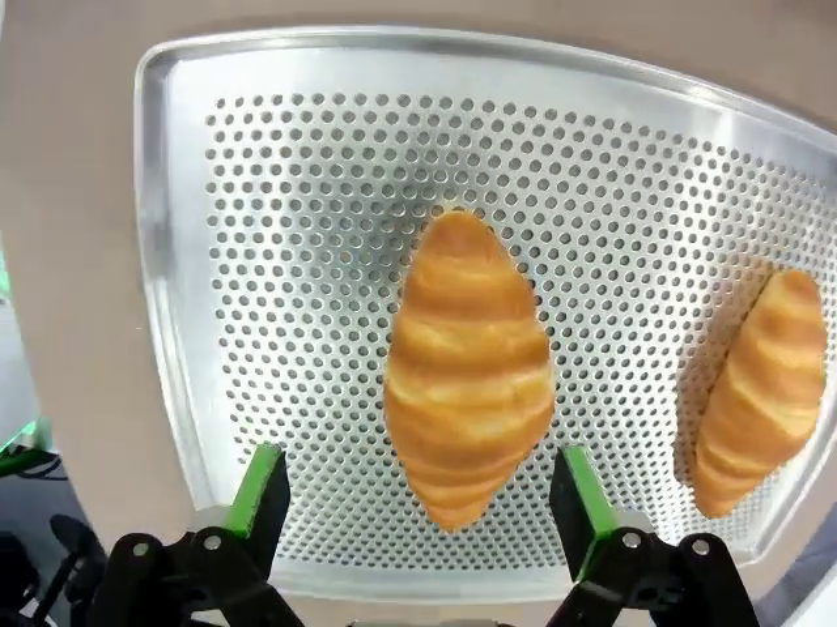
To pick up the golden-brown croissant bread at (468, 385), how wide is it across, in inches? around 2.4in
